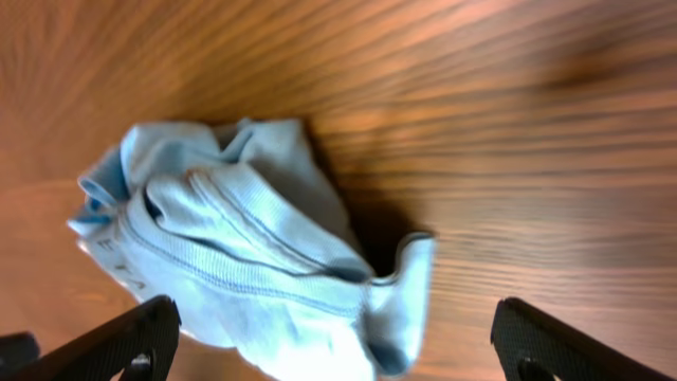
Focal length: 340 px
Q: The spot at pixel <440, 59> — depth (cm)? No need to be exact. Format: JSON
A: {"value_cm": 14}
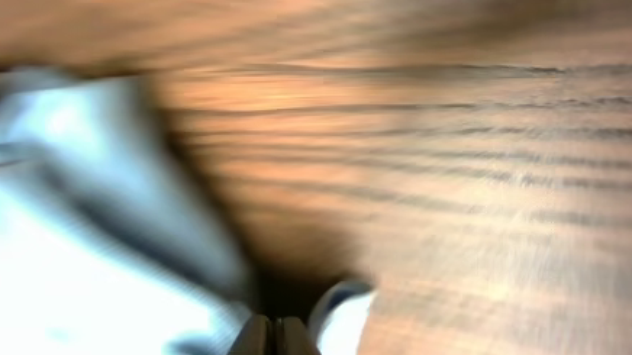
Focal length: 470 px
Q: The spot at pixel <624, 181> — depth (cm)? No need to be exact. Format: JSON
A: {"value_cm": 11}
